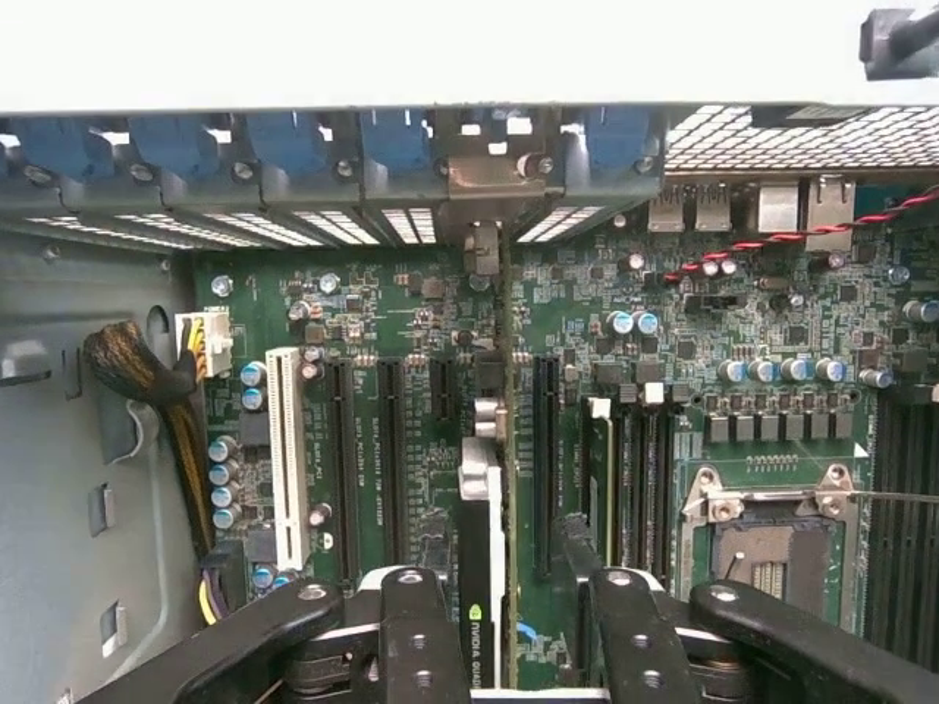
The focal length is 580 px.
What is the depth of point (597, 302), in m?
0.230
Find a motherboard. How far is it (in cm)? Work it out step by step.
Pixel: (696, 382)
Opposite edges: (213, 484), (877, 424)
Span in pixels = √((877 − 213)² + (484 − 424)²) = 667 px
Physical span ≈ 27.2 cm
Depth = focal length × physical span ÷ span in pixels = 580 × 27.2 ÷ 667 = 23.7 cm
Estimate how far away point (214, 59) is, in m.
0.075
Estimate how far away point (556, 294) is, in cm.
22.9
